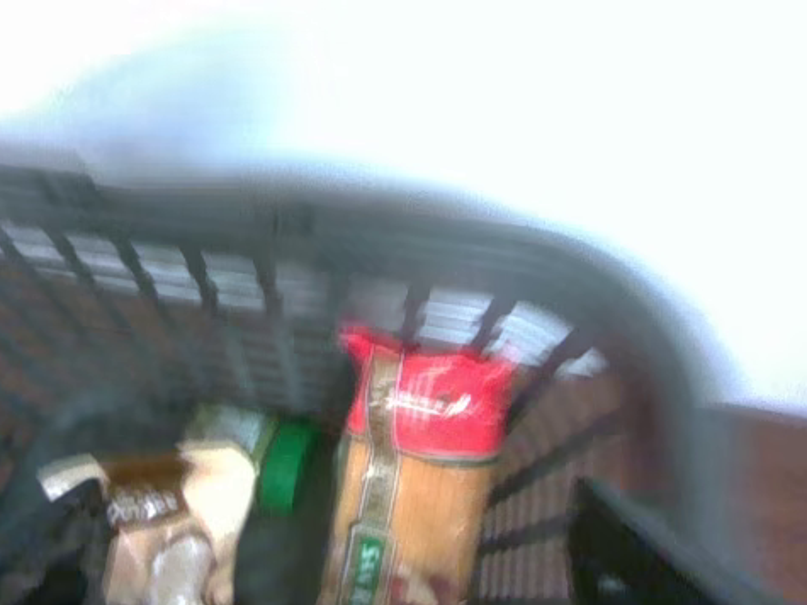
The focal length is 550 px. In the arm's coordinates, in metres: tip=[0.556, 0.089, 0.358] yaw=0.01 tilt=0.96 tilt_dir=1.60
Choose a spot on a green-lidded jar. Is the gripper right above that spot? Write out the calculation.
Green-lidded jar: pixel (277, 439)
Spot straight below the gripper: (355, 587)
Error right in the image ≈ -0.056 m
Error up in the image ≈ 0.098 m
Image right, in the arm's axes = (cos(yaw), sin(yaw)) = (cos(0.01), sin(0.01)) = (1.000, 0.010)
Image up, in the arm's axes = (-sin(yaw), cos(yaw)) = (-0.010, 1.000)
Move = error right · image right + error up · image up = -0.056 · (1.000, 0.010) + 0.098 · (-0.010, 1.000) = (-0.057, 0.097) m
New position = tip + move = (0.556, 0.089) + (-0.057, 0.097) = (0.499, 0.186) m
Distance to move = √((-0.057)² + 0.097²) = 0.113 m
Lined up (within 0.02 m)? 0.113 ≥ 0.02, so no
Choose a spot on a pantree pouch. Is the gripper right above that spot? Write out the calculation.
Pantree pouch: pixel (428, 405)
Spot straight below the gripper: (355, 587)
Error right in the image ≈ 0.036 m
Error up in the image ≈ 0.076 m
Image right, in the arm's axes = (cos(yaw), sin(yaw)) = (cos(0.01), sin(0.01)) = (1.000, 0.010)
Image up, in the arm's axes = (-sin(yaw), cos(yaw)) = (-0.010, 1.000)
Move = error right · image right + error up · image up = 0.036 · (1.000, 0.010) + 0.076 · (-0.010, 1.000) = (0.035, 0.076) m
New position = tip + move = (0.556, 0.089) + (0.035, 0.076) = (0.591, 0.165) m
Distance to move = √(0.035² + 0.076²) = 0.084 m
Lined up (within 0.02 m)? 0.084 ≥ 0.02, so no
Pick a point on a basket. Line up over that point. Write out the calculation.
Basket: pixel (39, 305)
Spot straight below the gripper: (355, 587)
Error right in the image ≈ -0.197 m
Error up in the image ≈ 0.154 m
Image right, in the arm's axes = (cos(yaw), sin(yaw)) = (cos(0.01), sin(0.01)) = (1.000, 0.010)
Image up, in the arm's axes = (-sin(yaw), cos(yaw)) = (-0.010, 1.000)
Move = error right · image right + error up · image up = -0.197 · (1.000, 0.010) + 0.154 · (-0.010, 1.000) = (-0.199, 0.152) m
New position = tip + move = (0.556, 0.089) + (-0.199, 0.152) = (0.357, 0.241) m
Distance to move = √((-0.199)² + 0.152²) = 0.250 m
Lined up before the move (within 0.02 m)? 0.250 ≥ 0.02, so no
